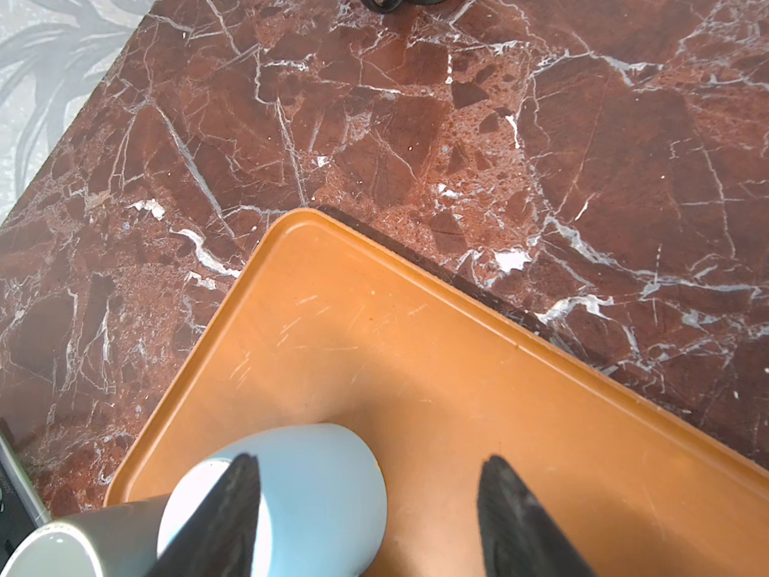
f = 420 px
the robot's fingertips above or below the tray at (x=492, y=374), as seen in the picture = below
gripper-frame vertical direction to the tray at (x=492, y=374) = down
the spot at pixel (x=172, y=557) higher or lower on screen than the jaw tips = lower
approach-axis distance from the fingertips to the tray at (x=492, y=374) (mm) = 127
